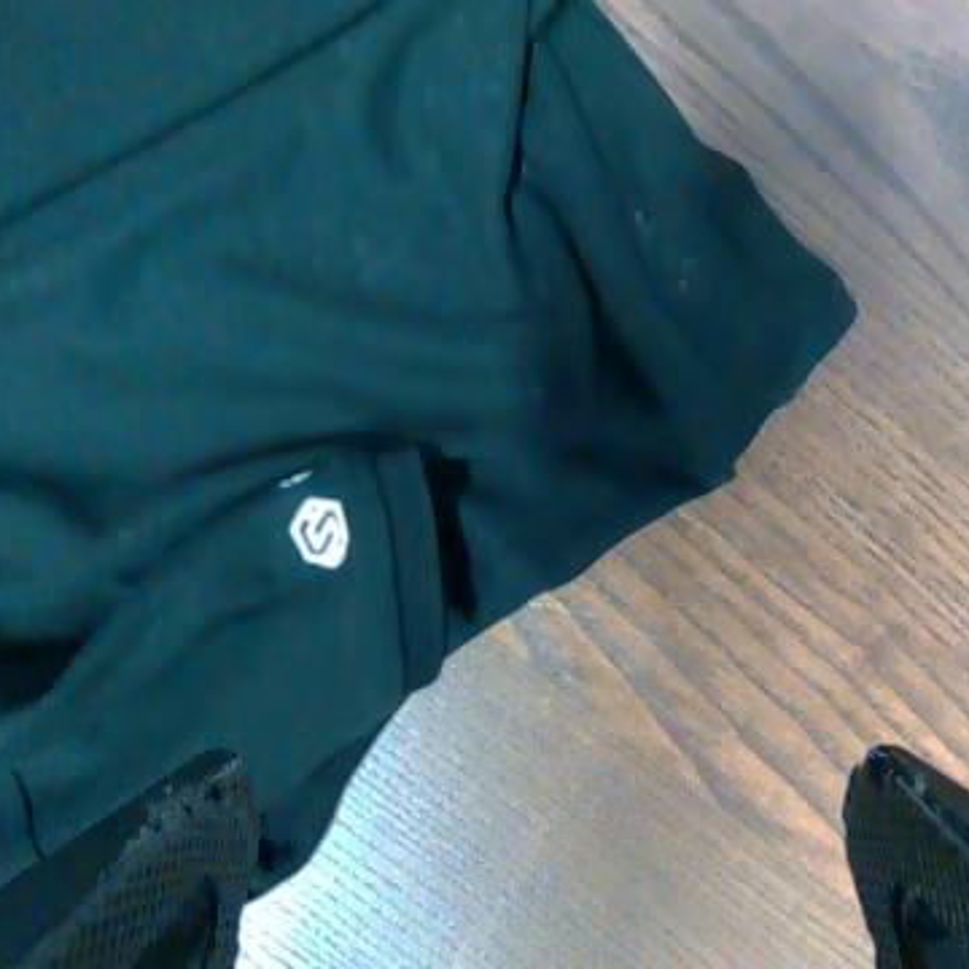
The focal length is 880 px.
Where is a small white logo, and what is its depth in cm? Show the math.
Position in the image: (318, 523)
Endpoints: (320, 499), (320, 566)
Apparent span = 566 - 499 = 67 px
Real span ≈ 1.8 cm
Distance from the camera = focal length · real span / apparent span = 880 · 1.8 / 67 = 23.6 cm
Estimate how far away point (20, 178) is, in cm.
26.1
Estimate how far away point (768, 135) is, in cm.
30.7
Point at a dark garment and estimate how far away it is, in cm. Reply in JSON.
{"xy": [138, 257], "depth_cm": 26.6}
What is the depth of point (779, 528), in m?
0.297
